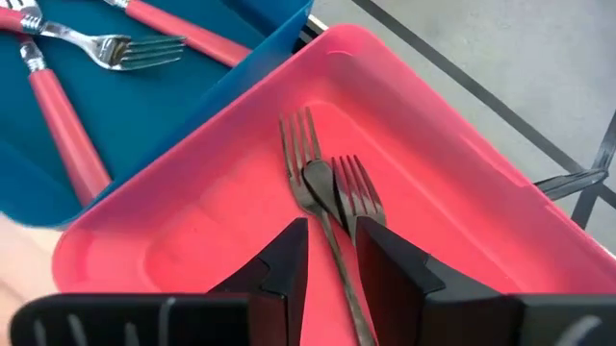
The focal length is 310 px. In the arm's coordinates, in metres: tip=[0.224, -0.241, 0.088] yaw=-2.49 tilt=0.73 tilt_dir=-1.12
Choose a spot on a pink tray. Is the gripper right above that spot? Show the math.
Pink tray: at (171, 234)
Where the gripper would land: (296, 255)
Gap right in the image ≈ -0.076 m
Gap up in the image ≈ 0.011 m
Image right, in the arm's axes = (cos(yaw), sin(yaw)) = (cos(-2.49), sin(-2.49)) = (-0.795, -0.606)
Image up, in the arm's axes = (-sin(yaw), cos(yaw)) = (0.606, -0.795)
Move = gap right × image right + gap up × image up = -0.076 × (-0.795, -0.606) + 0.011 × (0.606, -0.795) = (0.067, 0.037) m
New position = tip + move = (0.224, -0.241) + (0.067, 0.037) = (0.291, -0.204) m
Distance to move = √(0.067² + 0.037²) = 0.077 m
Lined up (within 0.02 m)? 0.077 ≥ 0.02, so no
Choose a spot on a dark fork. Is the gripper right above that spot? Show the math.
Dark fork: at (360, 202)
Where the gripper would land: (296, 255)
Gap right in the image ≈ 0.040 m
Gap up in the image ≈ 0.032 m
Image right, in the arm's axes = (cos(yaw), sin(yaw)) = (cos(-2.49), sin(-2.49)) = (-0.795, -0.606)
Image up, in the arm's axes = (-sin(yaw), cos(yaw)) = (0.606, -0.795)
Move = gap right × image right + gap up × image up = 0.040 × (-0.795, -0.606) + 0.032 × (0.606, -0.795) = (-0.012, -0.050) m
New position = tip + move = (0.224, -0.241) + (-0.012, -0.050) = (0.212, -0.291) m
Distance to move = √((-0.012)² + (-0.050)²) = 0.051 m
Lined up (within 0.02 m)? 0.051 ≥ 0.02, so no
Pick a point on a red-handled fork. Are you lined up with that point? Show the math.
Red-handled fork: at (225, 51)
Where the gripper would land: (296, 255)
Gap right in the image ≈ -0.053 m
Gap up in the image ≈ 0.133 m
Image right, in the arm's axes = (cos(yaw), sin(yaw)) = (cos(-2.49), sin(-2.49)) = (-0.795, -0.606)
Image up, in the arm's axes = (-sin(yaw), cos(yaw)) = (0.606, -0.795)
Move = gap right × image right + gap up × image up = -0.053 × (-0.795, -0.606) + 0.133 × (0.606, -0.795) = (0.123, -0.074) m
New position = tip + move = (0.224, -0.241) + (0.123, -0.074) = (0.347, -0.315) m
Distance to move = √(0.123² + (-0.074)²) = 0.144 m
Lined up (within 0.02 m)? 0.144 ≥ 0.02, so no
